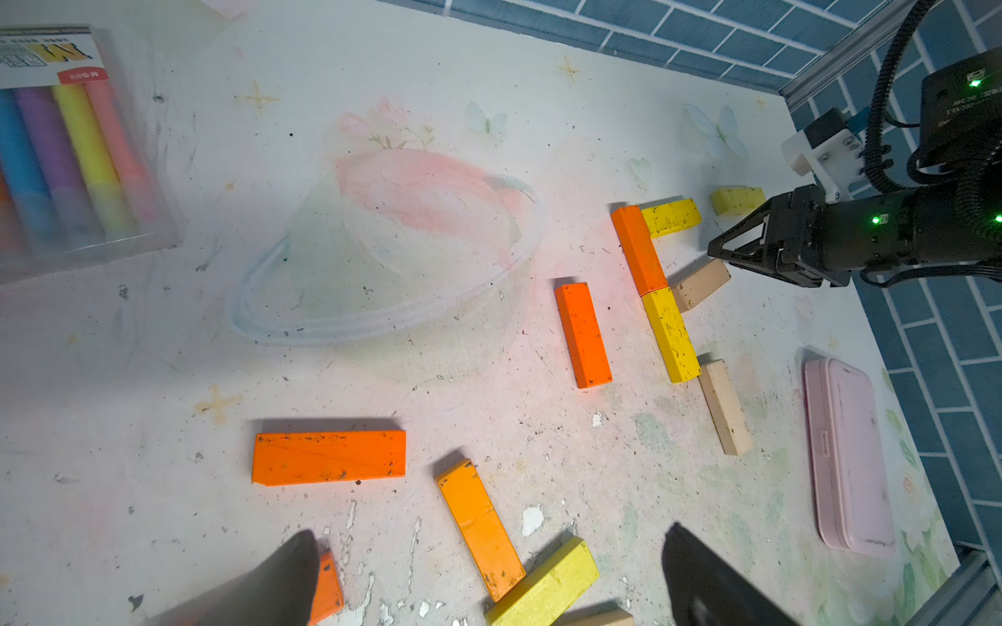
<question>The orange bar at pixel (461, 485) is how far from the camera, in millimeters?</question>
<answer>Roughly 249mm from the viewpoint.</answer>
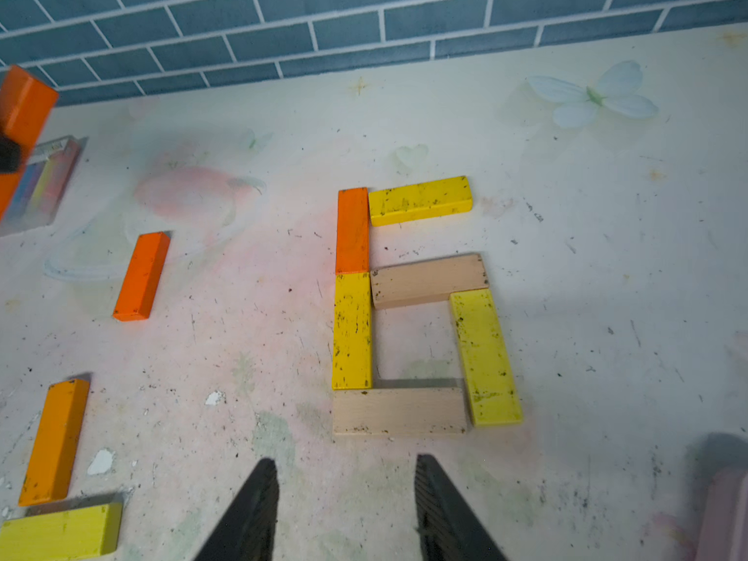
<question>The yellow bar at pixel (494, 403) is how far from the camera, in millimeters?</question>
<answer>Roughly 217mm from the viewpoint.</answer>
